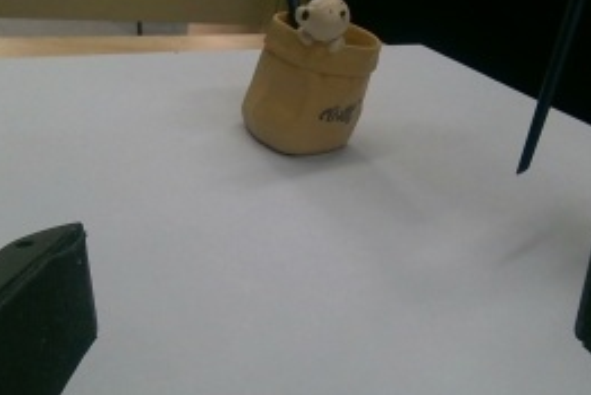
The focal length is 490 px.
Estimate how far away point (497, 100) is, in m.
0.545
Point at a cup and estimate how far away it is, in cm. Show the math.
Pixel: (310, 91)
Edge pixels: (286, 154), (323, 43)
Span in the image = sqrt((323 - 286)**2 + (154 - 43)**2) = 117 px
Actual span ~ 7.4 cm
Depth = focal length * actual span / span in the image = 490 * 7.4 / 117 = 31.0 cm
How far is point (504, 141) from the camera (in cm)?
45.2
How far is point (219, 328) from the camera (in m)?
0.202
